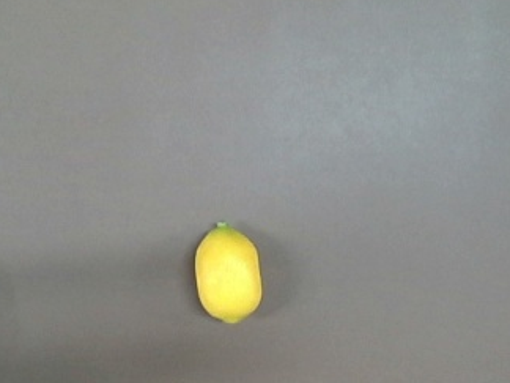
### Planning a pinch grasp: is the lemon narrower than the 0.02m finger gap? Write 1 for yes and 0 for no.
0

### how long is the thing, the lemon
0.09m

